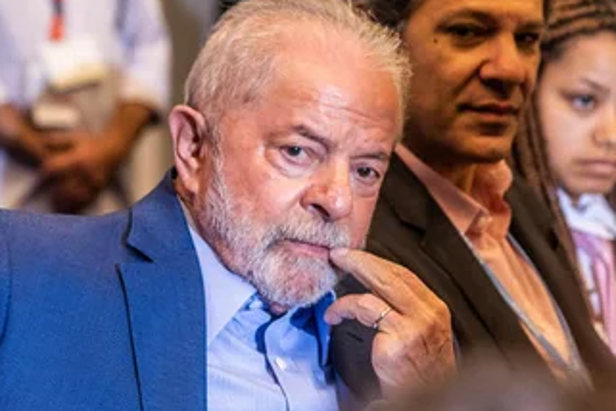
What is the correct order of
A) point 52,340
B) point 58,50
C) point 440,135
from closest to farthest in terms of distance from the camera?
point 52,340
point 440,135
point 58,50

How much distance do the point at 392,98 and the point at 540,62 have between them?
2.91ft

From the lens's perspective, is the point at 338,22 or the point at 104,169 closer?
the point at 338,22

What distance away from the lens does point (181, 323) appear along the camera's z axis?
2.55 m

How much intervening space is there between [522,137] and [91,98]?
1.82 meters

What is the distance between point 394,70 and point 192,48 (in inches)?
135

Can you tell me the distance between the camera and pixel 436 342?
2.53m

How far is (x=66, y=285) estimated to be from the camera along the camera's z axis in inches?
100

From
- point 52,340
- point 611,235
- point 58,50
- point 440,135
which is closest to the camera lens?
point 52,340

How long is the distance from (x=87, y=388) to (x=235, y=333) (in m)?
0.23

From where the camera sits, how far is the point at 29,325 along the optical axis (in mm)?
2506

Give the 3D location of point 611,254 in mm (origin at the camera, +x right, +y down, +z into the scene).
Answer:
(589, 95, 3653)

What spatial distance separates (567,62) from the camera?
3.51 m

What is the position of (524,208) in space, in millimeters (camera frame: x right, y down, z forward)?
(378, 5, 3278)

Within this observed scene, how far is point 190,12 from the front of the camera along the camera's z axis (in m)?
5.90

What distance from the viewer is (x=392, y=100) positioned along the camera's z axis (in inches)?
103

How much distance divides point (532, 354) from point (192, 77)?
0.68 meters

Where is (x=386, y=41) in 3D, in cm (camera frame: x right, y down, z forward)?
(11, -23, 267)

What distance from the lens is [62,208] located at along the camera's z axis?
4.83 m

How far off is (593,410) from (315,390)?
144 cm

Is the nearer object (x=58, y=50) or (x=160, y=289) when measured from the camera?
(x=160, y=289)

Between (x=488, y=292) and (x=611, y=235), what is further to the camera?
(x=611, y=235)

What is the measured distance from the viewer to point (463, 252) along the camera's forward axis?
2934 mm
